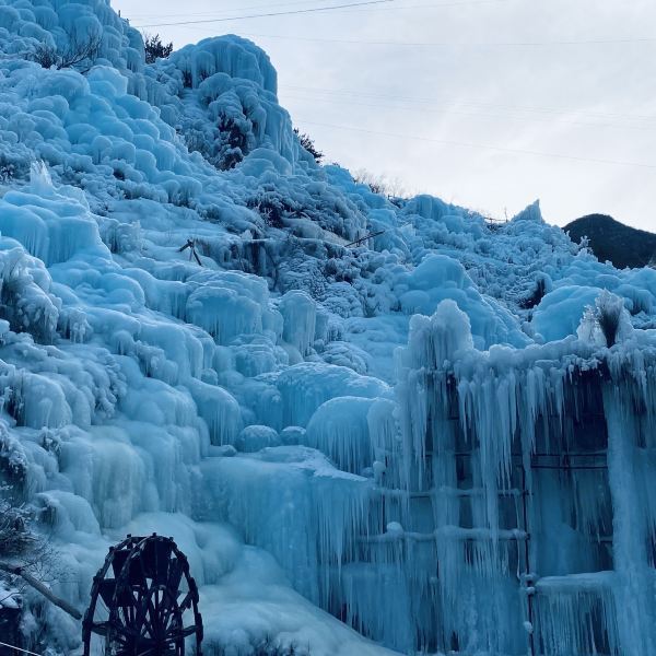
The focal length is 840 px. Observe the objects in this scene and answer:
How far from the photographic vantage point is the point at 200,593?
11.2m

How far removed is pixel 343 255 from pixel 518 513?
44.3 feet

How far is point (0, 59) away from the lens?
25.8 metres

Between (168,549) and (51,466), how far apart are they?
1768 millimetres

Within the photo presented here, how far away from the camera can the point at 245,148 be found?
99.5ft

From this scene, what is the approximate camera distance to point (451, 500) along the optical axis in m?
12.2

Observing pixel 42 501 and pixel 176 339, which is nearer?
pixel 42 501

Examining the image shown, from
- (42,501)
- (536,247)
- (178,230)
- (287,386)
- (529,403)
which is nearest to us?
(42,501)

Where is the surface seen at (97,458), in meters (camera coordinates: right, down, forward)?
(-2.99, 1.70, 10.96)

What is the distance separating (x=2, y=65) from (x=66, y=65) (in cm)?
346

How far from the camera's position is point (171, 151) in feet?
79.5

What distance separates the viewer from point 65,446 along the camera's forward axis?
1072 cm

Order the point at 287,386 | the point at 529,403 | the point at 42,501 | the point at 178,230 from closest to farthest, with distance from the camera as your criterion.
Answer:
the point at 42,501, the point at 529,403, the point at 287,386, the point at 178,230

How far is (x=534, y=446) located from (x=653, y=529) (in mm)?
1907

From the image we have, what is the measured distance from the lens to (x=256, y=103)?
3067cm

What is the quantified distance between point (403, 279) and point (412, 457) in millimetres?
11520

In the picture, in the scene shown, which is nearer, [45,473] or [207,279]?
[45,473]

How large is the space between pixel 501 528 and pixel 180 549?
14.8ft

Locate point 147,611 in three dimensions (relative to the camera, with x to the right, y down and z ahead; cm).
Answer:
(-233, 365, 1086)

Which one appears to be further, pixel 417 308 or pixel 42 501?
pixel 417 308

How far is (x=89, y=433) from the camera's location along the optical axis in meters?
11.4

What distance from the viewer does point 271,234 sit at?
77.9 feet

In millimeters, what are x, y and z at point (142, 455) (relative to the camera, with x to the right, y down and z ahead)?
(-2610, 1794, 11875)
